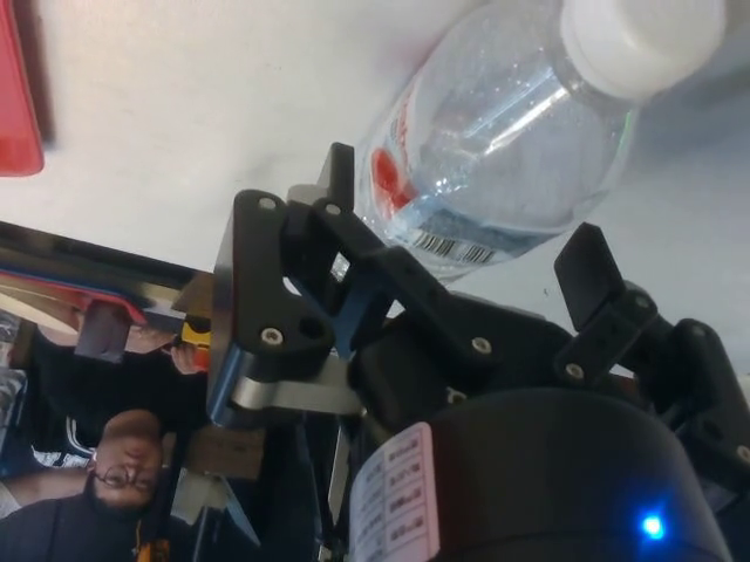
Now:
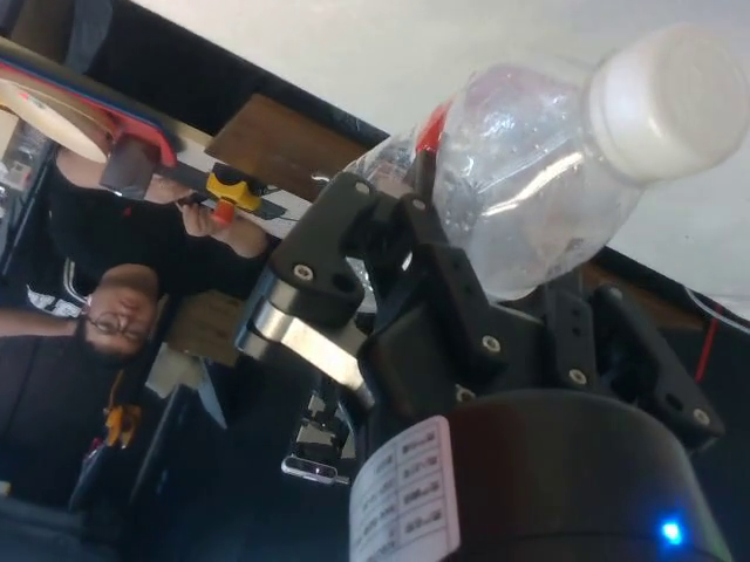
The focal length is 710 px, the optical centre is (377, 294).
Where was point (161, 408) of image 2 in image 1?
[192, 534]
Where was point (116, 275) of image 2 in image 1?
[117, 425]
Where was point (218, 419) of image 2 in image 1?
[249, 534]
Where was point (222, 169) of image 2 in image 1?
[193, 319]
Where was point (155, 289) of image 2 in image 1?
[157, 433]
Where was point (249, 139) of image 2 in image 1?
[207, 298]
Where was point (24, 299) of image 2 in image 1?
[30, 460]
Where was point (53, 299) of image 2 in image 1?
[60, 454]
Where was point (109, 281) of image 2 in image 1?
[111, 433]
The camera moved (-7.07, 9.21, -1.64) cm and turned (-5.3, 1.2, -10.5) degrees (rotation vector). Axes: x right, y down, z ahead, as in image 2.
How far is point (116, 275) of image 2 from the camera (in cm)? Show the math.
Same point in image 1: (117, 425)
Lens distortion: small
Without the rotation = (117, 425) rotated by (5.3, -1.2, 10.5) degrees = (89, 309)
Disparity in y = 309 - 275 = 34 px
Pixels from centre = 309 - 294 = 15 px
Depth = (focal length * move down - pixels from centre * move ahead) / disparity = (710 * 9.21 - 15 * (-1.64)) / 34 = (6539.1 - (-24.6)) / 34 = 6563.7 / 34 = 193.0 cm
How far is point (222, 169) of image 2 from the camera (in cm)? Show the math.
Same point in image 1: (193, 319)
Lens distortion: small
Without the rotation = (193, 319) rotated by (5.3, -1.2, 10.5) degrees = (181, 218)
Disparity in y = 218 - 169 = 49 px
Pixels from centre = 218 - 294 = -76 px
Depth = (focal length * move down - pixels from centre * move ahead) / disparity = (710 * 9.21 - (-76) * (-1.64)) / 49 = (6539.1 - 124.64) / 49 = 6414.46 / 49 = 130.9 cm
